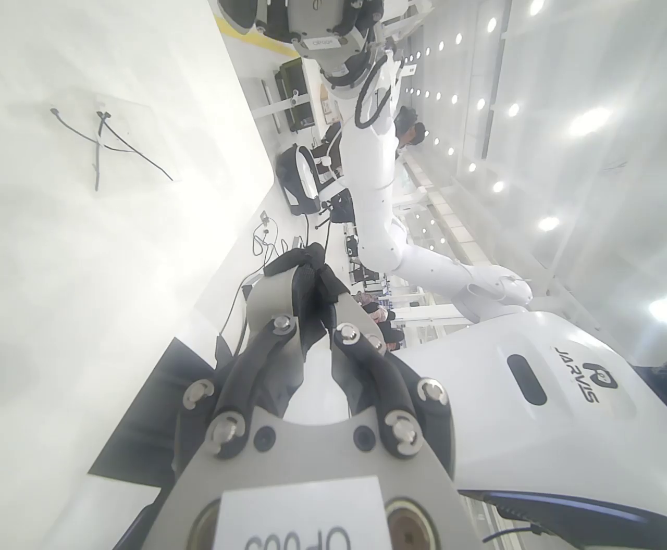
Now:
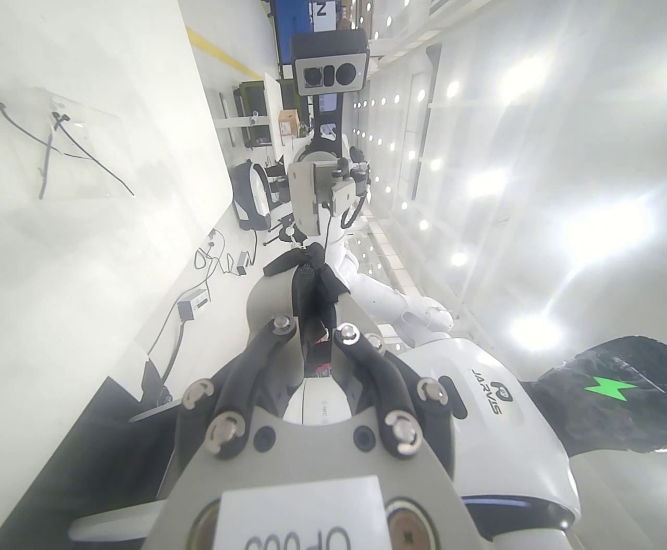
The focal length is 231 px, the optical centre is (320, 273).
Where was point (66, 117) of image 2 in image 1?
[108, 115]
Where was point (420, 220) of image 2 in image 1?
[494, 182]
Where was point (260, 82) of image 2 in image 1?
[298, 59]
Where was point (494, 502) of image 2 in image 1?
[584, 508]
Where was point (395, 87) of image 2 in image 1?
[456, 24]
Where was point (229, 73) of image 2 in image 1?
[269, 57]
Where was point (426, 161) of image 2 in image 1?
[500, 108]
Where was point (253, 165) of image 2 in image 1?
[298, 148]
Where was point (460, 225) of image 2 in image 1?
[549, 181]
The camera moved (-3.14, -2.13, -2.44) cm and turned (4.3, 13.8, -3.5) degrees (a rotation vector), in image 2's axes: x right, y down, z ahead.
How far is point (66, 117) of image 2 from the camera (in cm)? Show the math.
In image 1: (108, 115)
Lens distortion: small
With the camera's turn undone = (108, 115) rotated by (-4.3, -13.8, 3.5) degrees = (7, 79)
Disparity in x = 7 - 66 = -59 px
Pixels from centre = 7 - 320 = -313 px
Depth = (focal length * move right - pixels from centre * move ahead) / disparity = (231 * (-3.14) - (-313) * (-2.44)) / (-59) = (-725.34 - 763.72) / (-59) = -1489.06 / (-59) = 25.2 cm
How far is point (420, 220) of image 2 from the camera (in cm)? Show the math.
In image 1: (494, 182)
Lens distortion: small
With the camera's turn undone = (494, 182) rotated by (-4.3, -13.8, 3.5) degrees = (420, 219)
Disparity in y = 219 - 220 = -1 px, too small to triangulate
Depth by eye ~ 576.9 cm
